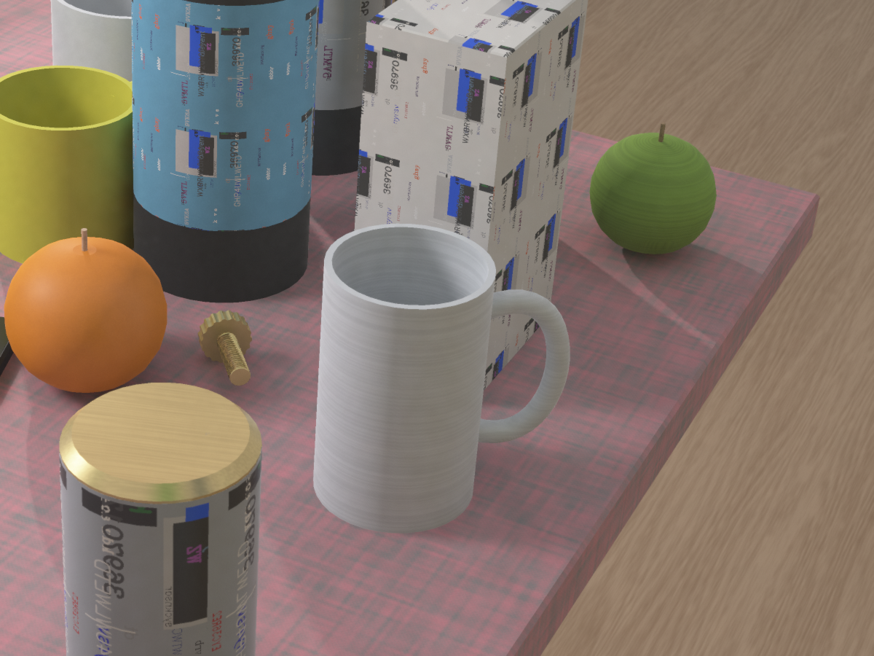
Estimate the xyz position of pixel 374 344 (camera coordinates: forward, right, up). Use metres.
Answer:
(0.739, -0.024, -0.006)

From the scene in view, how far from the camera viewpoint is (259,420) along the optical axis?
847 mm

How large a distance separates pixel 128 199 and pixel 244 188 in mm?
81

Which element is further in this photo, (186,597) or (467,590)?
(467,590)

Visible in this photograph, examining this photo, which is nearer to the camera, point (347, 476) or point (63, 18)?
point (347, 476)

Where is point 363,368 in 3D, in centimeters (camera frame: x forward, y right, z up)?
(74.7, -2.9, -1.6)

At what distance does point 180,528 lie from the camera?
605 mm

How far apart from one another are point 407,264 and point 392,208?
53mm

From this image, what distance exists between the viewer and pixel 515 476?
825 mm

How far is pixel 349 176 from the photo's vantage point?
105.6 centimetres

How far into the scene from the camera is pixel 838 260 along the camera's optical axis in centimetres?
291.7

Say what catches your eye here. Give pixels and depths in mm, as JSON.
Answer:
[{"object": "bolt", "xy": [227, 343], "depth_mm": 870}, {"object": "mug", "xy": [65, 161], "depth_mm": 916}]

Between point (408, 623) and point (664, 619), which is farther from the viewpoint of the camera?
point (664, 619)

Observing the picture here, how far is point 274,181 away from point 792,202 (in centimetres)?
32.3

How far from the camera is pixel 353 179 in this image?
105.4 cm

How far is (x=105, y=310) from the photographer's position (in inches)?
32.16

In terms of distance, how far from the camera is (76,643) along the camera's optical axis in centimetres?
64.4

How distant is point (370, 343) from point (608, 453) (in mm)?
155
